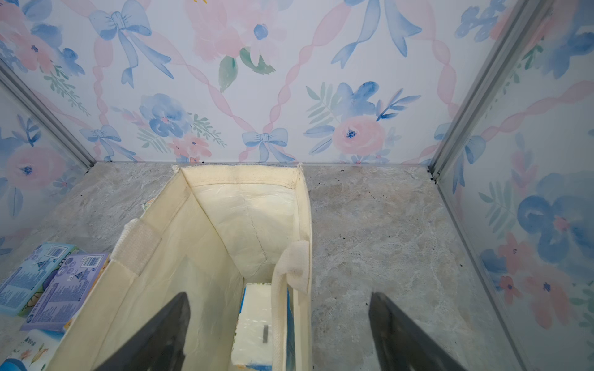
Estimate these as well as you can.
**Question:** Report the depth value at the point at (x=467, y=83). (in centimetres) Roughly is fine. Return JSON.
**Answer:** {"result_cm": 47}

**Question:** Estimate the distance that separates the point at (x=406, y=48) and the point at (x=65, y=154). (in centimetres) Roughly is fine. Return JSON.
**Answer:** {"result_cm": 108}

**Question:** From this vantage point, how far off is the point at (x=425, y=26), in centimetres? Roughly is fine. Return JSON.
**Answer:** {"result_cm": 41}

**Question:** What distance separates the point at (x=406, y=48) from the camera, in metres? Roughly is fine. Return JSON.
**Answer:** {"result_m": 0.44}

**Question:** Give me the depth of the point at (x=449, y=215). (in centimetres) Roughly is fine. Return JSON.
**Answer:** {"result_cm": 54}

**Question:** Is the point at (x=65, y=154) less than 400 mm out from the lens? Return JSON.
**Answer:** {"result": false}

